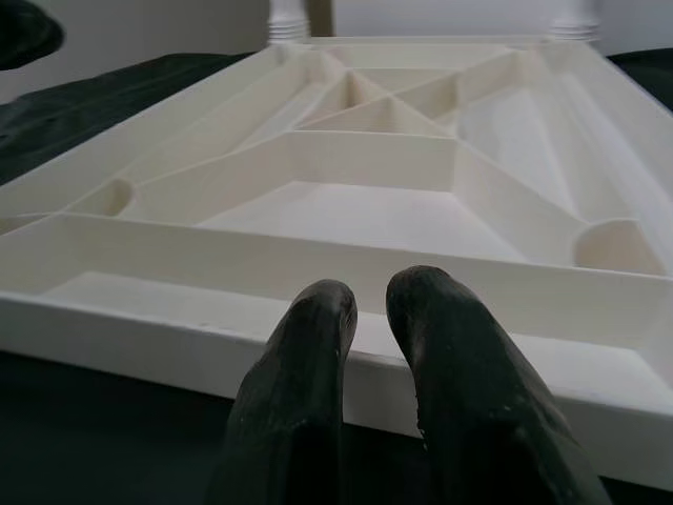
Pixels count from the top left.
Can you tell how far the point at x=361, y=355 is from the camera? Its depth is about 95 mm.
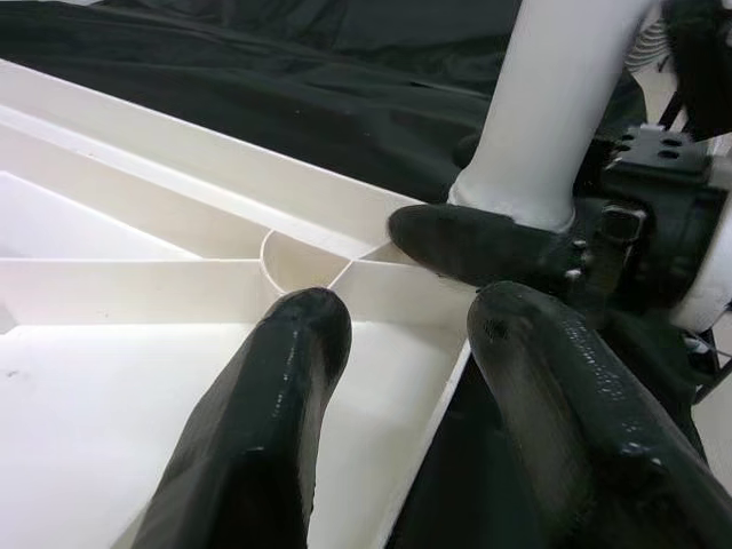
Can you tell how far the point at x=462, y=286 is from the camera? Its depth is about 204 mm.
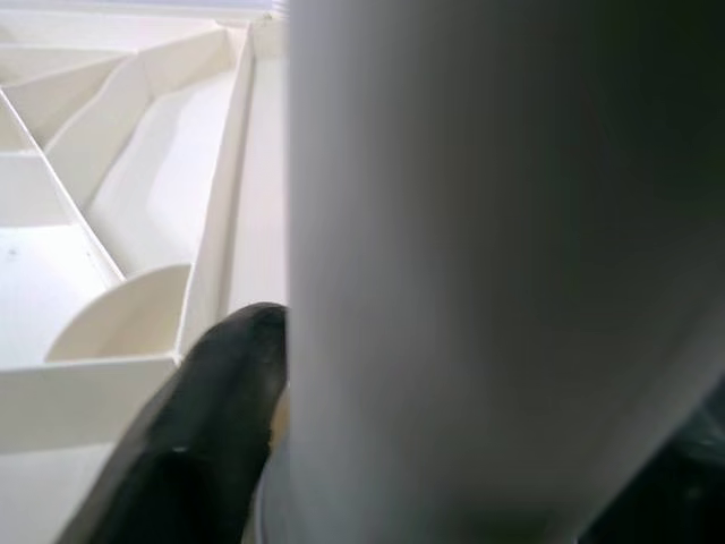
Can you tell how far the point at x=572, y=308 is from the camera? Its depth is about 68 mm.
